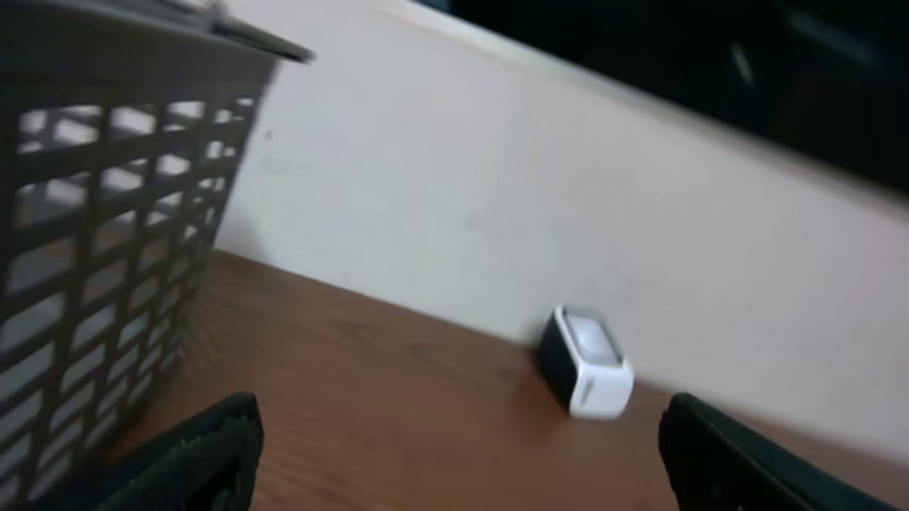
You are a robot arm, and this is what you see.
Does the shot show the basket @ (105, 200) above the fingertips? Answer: yes
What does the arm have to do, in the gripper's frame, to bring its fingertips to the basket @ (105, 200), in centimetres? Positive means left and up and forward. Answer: 12.8, 1.7, 8.7
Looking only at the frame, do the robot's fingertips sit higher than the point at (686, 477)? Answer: yes
